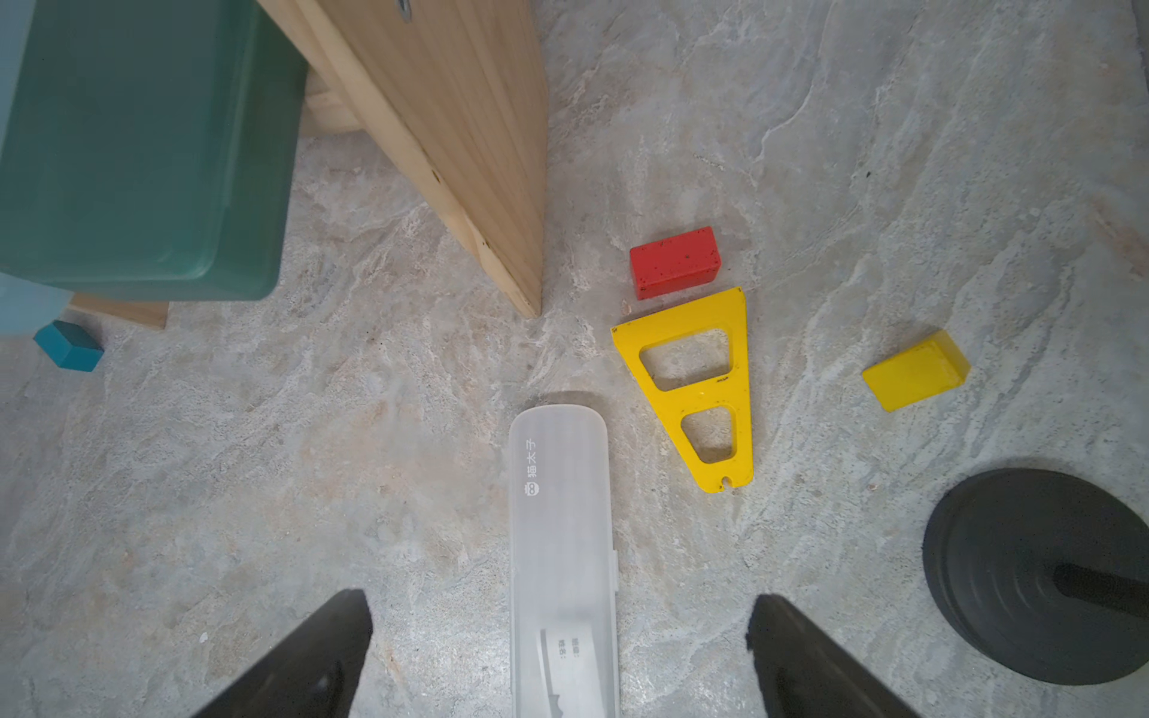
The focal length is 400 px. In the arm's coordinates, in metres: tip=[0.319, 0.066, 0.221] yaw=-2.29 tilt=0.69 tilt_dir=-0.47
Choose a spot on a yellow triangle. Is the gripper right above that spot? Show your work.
Yellow triangle: at (720, 310)
Going straight down, the gripper lands at: (614, 514)
Error right in the image ≈ 0.080 m
Error up in the image ≈ 0.135 m
Image right, in the arm's axes = (cos(yaw), sin(yaw)) = (cos(-2.29), sin(-2.29)) = (-0.659, -0.752)
Image up, in the arm's axes = (-sin(yaw), cos(yaw)) = (0.752, -0.659)
Move = error right · image right + error up · image up = 0.080 · (-0.659, -0.752) + 0.135 · (0.752, -0.659) = (0.049, -0.149) m
Goal = tip + move = (0.319, 0.066) + (0.049, -0.149) = (0.368, -0.083) m
Distance to move = √(0.049² + (-0.149)²) = 0.157 m
Lined up (within 0.02 m)? 0.157 ≥ 0.02, so no
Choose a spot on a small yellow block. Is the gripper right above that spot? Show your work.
Small yellow block: at (927, 370)
Going straight down, the gripper lands at: (614, 514)
Error right in the image ≈ 0.198 m
Error up in the image ≈ 0.088 m
Image right, in the arm's axes = (cos(yaw), sin(yaw)) = (cos(-2.29), sin(-2.29)) = (-0.659, -0.752)
Image up, in the arm's axes = (-sin(yaw), cos(yaw)) = (0.752, -0.659)
Move = error right · image right + error up · image up = 0.198 · (-0.659, -0.752) + 0.088 · (0.752, -0.659) = (-0.064, -0.207) m
Goal = tip + move = (0.319, 0.066) + (-0.064, -0.207) = (0.255, -0.141) m
Distance to move = √((-0.064)² + (-0.207)²) = 0.217 m
Lined up (within 0.02 m)? 0.217 ≥ 0.02, so no
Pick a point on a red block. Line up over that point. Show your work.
Red block: at (680, 262)
Going straight down, the gripper lands at: (614, 514)
Error right in the image ≈ 0.052 m
Error up in the image ≈ 0.164 m
Image right, in the arm's axes = (cos(yaw), sin(yaw)) = (cos(-2.29), sin(-2.29)) = (-0.659, -0.752)
Image up, in the arm's axes = (-sin(yaw), cos(yaw)) = (0.752, -0.659)
Move = error right · image right + error up · image up = 0.052 · (-0.659, -0.752) + 0.164 · (0.752, -0.659) = (0.089, -0.147) m
Goal = tip + move = (0.319, 0.066) + (0.089, -0.147) = (0.408, -0.081) m
Distance to move = √(0.089² + (-0.147)²) = 0.172 m
Already lined up (within 0.02 m)? 0.172 ≥ 0.02, so no
